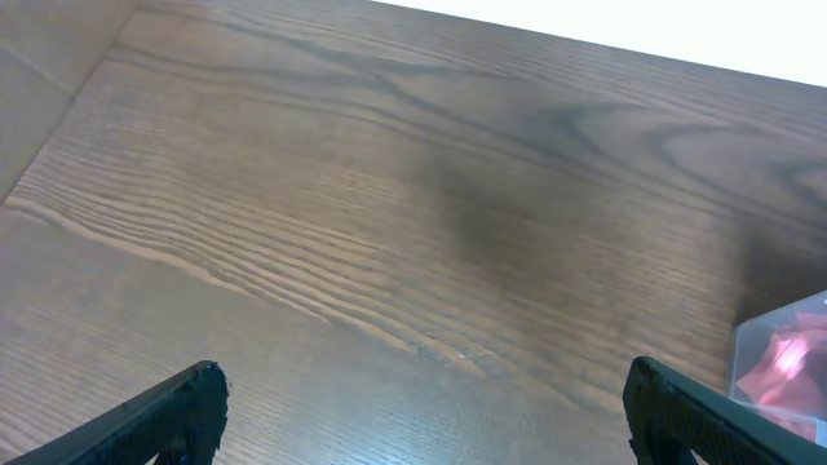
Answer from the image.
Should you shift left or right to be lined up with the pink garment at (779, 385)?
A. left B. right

B. right

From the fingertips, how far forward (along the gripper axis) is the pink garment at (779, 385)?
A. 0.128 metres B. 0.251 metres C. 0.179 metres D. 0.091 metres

A. 0.128 metres

